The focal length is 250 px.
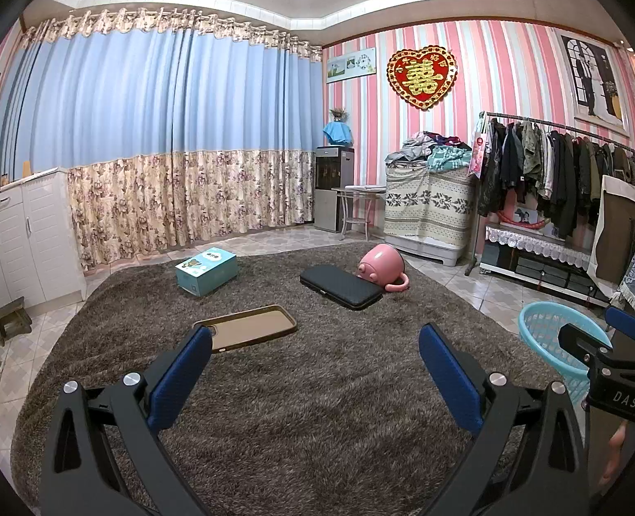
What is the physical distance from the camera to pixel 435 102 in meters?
2.012

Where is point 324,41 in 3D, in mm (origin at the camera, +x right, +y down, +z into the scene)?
(112, -2896, 2473)

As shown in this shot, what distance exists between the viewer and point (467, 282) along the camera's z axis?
1.658 metres

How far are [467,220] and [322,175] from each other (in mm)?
1763

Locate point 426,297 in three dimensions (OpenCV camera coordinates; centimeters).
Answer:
(19.4, 7.0, 42.1)

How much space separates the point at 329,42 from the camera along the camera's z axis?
2.520 m

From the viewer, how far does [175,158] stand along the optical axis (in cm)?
193.7

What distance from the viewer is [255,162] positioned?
8.404ft

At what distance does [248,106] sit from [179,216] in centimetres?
135.6

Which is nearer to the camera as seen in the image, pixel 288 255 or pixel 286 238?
pixel 288 255

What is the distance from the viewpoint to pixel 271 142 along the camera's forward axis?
102.65 inches

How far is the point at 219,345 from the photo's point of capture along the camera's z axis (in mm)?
303

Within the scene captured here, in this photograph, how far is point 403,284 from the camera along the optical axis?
0.463 metres

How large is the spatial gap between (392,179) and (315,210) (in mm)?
1197

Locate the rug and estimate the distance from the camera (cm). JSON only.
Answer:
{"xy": [314, 405], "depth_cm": 22.0}

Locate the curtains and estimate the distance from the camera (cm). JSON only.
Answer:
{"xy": [170, 118], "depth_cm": 177.8}

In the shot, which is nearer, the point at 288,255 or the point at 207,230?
the point at 288,255

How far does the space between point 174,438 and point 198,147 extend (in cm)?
247.3

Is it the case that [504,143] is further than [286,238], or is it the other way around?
[286,238]
